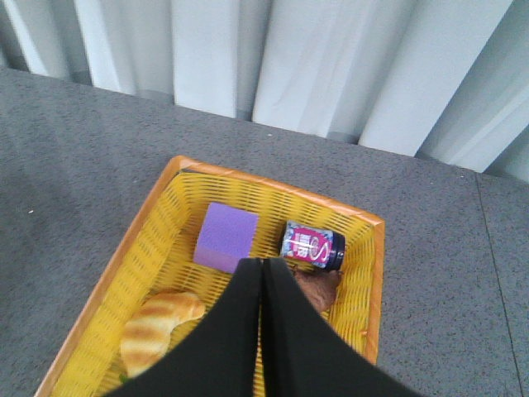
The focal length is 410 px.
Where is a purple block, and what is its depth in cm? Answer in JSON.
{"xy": [228, 227], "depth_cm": 47.3}
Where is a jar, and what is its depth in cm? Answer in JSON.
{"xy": [320, 247], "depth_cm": 49.9}
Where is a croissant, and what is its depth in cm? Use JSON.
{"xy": [145, 338], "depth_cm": 40.8}
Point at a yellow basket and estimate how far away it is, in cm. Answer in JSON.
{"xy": [151, 260], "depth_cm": 47.4}
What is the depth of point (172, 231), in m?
0.511
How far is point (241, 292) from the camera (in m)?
0.089
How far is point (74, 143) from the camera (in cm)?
58.6
